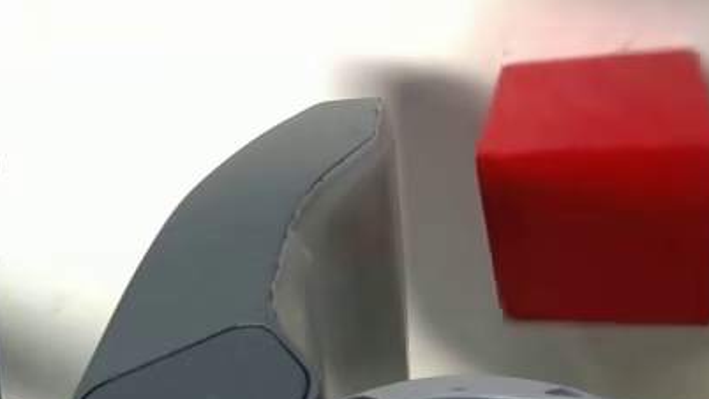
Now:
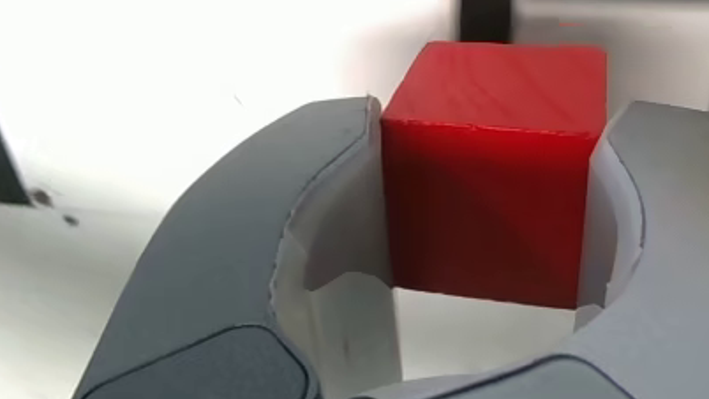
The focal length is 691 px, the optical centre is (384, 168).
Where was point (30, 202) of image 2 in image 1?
out of view
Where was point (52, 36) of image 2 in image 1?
[76, 330]
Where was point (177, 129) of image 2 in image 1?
out of view
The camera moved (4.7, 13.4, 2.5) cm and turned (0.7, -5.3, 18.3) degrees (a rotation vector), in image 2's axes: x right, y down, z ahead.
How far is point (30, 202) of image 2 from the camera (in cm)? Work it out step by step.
In image 1: out of view, so can't triangulate
Estimated depth ≈ 27.6 cm
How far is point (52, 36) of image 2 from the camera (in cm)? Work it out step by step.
In image 1: (76, 330)
Lens distortion: small
Corrected for the turn = (76, 330) rotated by (-0.7, 5.3, -18.3) degrees = (213, 410)
Parallax in y = 410 - 36 = 374 px
Pixels from centre = 410 - 168 = 242 px
Depth = (focal length · move down - pixels from centre · move ahead) / parallax = (691 · 13.4 - 242 · 2.5) / 374 = (9259.4 - 605) / 374 = 8654.4 / 374 = 23.1 cm
